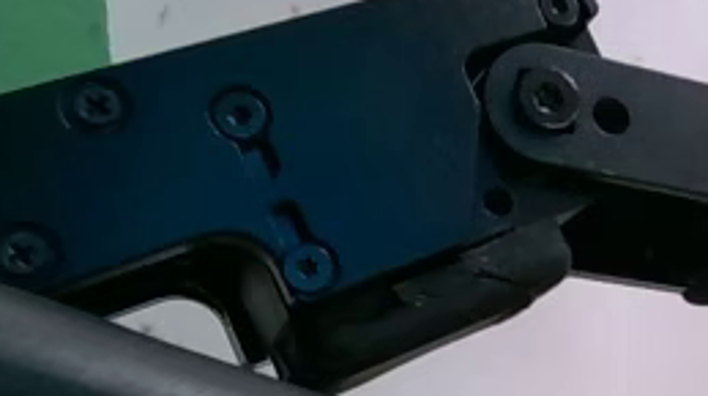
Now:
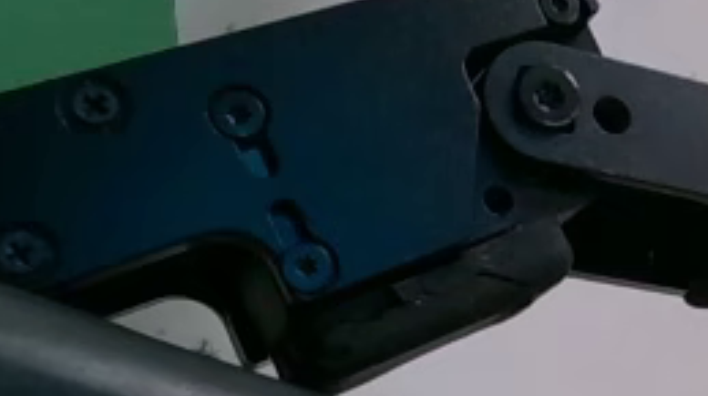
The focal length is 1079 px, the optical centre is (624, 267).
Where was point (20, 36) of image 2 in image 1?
out of view
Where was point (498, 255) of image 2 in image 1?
on the gripper
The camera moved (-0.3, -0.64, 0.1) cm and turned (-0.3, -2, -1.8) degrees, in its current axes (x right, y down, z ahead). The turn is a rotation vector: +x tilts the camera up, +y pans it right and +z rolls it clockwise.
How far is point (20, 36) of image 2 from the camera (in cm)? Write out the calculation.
Match in image 1: out of view, so can't triangulate
Depth ~ 12.6 cm
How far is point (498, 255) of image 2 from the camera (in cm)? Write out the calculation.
Match in image 1: it moves with the camera, so can't triangulate
Depth ~ 8.5 cm
